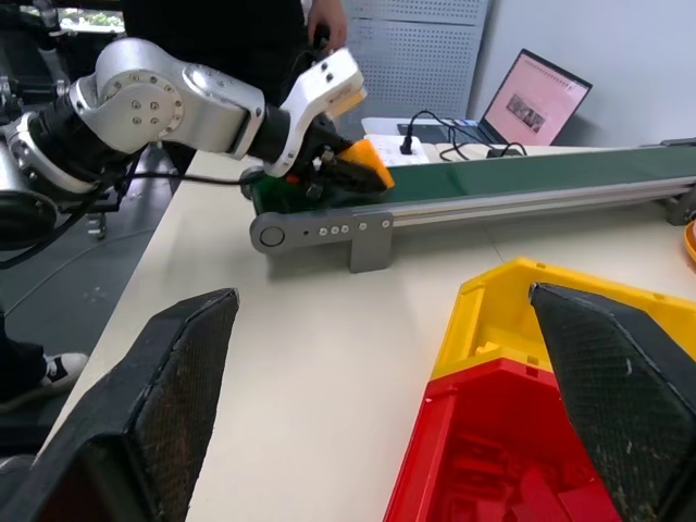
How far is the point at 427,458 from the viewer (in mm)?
238

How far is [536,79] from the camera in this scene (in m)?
1.082

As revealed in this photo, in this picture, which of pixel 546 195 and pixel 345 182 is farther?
pixel 546 195

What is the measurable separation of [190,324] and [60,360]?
1.267 m

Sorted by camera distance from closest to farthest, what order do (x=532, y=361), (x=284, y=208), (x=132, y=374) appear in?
(x=132, y=374), (x=532, y=361), (x=284, y=208)

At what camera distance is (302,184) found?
0.406 metres

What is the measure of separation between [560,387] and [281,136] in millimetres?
300

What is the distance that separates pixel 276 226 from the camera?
1.233ft

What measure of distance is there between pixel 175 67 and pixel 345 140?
0.485ft

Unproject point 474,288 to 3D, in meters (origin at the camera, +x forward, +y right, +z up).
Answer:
(0.362, 0.112, -0.024)

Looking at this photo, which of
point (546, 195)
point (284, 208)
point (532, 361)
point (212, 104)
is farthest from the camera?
point (546, 195)

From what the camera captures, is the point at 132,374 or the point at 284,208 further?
the point at 284,208

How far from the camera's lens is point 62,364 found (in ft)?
3.583

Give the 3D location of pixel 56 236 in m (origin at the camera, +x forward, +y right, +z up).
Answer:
(0.338, -0.228, 0.019)

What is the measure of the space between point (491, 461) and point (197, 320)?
245 millimetres

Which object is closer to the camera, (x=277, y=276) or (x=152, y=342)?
(x=152, y=342)

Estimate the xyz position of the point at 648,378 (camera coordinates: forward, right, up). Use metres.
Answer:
(0.064, 0.046, -0.018)

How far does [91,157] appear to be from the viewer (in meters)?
0.315

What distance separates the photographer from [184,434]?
0.070 m

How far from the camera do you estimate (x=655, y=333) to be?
70 mm

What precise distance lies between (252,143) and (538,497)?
30.8cm

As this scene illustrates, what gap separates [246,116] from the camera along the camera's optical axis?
0.328m

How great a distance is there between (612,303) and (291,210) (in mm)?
332
